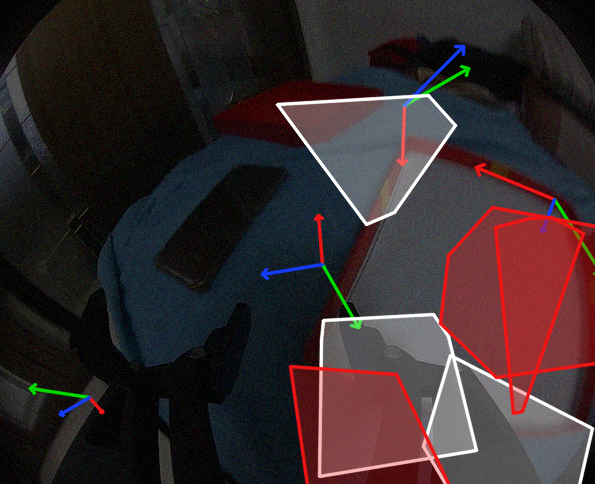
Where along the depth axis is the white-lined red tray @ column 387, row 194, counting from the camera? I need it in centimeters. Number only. 18.3
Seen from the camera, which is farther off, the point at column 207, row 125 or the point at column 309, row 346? point at column 207, row 125
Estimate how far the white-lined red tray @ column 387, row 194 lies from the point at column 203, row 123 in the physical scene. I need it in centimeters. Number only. 69.8
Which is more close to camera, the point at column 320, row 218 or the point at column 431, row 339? point at column 431, row 339
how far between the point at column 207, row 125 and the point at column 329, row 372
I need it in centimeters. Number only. 78.5
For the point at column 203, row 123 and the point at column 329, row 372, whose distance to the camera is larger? point at column 203, row 123
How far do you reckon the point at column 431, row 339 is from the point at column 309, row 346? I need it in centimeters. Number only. 7.9
